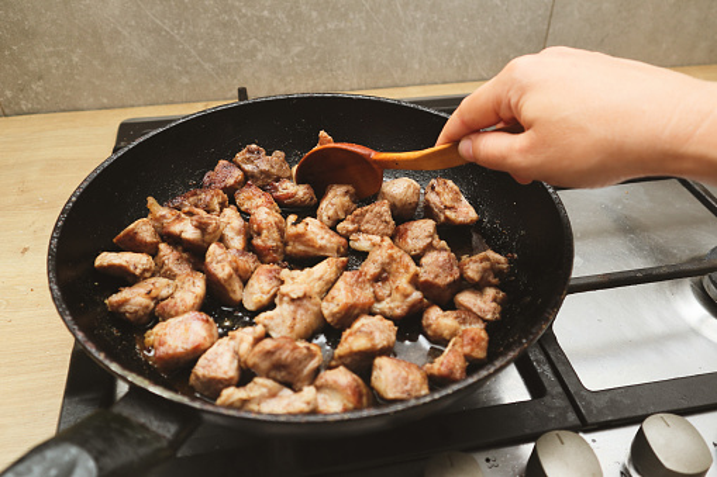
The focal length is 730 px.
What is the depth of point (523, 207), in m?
0.45
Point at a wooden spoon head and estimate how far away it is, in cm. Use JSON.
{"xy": [340, 169], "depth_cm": 47.7}
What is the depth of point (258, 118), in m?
0.51
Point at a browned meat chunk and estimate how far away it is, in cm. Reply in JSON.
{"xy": [269, 398], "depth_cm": 35.7}
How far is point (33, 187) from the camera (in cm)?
52.4
